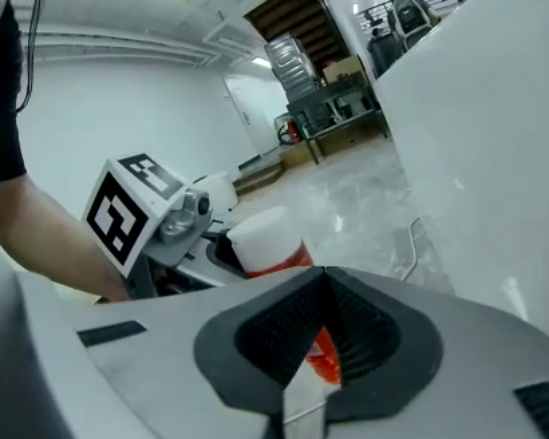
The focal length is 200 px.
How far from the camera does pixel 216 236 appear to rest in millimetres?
207

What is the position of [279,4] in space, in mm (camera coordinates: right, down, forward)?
(-159, -3598, 2305)

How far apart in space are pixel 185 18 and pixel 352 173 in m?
3.46

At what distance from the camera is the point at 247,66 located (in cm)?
444.6

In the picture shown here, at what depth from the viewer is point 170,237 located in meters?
0.16

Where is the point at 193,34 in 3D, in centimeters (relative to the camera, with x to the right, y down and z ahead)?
(-165.6, -308.6, 265.6)

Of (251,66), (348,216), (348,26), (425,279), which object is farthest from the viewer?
(251,66)

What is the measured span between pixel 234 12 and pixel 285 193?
2.96 m

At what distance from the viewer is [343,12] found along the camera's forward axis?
1.80 m

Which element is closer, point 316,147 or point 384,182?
point 384,182

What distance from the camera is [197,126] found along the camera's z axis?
322.0 centimetres

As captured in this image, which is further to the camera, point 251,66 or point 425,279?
point 251,66

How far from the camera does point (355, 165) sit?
5.720 feet

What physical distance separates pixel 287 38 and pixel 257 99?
2610 mm

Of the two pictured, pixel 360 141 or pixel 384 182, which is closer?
pixel 384 182

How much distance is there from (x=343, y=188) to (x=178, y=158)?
8.136 feet

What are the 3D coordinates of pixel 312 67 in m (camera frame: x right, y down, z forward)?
(0.515, -2.416, 2.625)

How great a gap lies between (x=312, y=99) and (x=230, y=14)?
2.11 m

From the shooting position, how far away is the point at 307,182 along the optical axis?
79.96 inches

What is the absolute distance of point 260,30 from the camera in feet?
9.08

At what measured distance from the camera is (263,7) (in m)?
2.29

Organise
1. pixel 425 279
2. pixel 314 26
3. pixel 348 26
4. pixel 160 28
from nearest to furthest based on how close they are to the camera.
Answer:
pixel 425 279 → pixel 348 26 → pixel 160 28 → pixel 314 26

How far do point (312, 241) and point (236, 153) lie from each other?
3342mm
